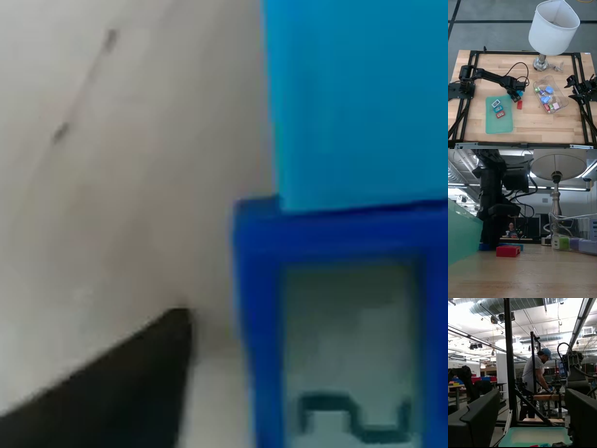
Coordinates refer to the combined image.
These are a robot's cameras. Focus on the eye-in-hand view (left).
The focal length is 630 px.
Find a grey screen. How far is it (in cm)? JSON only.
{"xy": [354, 361], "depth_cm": 8.0}
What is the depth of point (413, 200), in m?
0.069
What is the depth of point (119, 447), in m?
0.070
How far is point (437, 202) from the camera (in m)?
0.072
